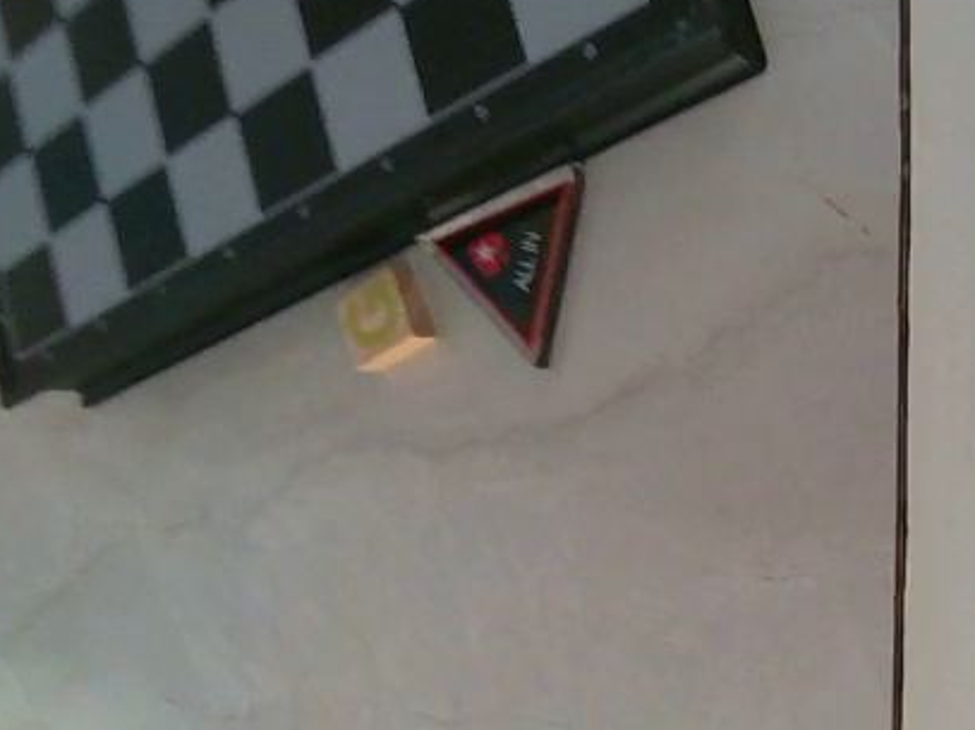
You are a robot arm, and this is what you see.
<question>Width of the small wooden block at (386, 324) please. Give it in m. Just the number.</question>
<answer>0.032</answer>
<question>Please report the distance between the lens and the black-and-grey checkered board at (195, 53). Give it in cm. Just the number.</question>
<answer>34.9</answer>
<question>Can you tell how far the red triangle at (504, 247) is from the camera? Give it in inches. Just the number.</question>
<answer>13.0</answer>
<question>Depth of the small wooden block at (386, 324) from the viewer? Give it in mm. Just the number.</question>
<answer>348</answer>
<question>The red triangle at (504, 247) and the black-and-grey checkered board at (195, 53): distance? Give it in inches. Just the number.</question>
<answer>5.6</answer>
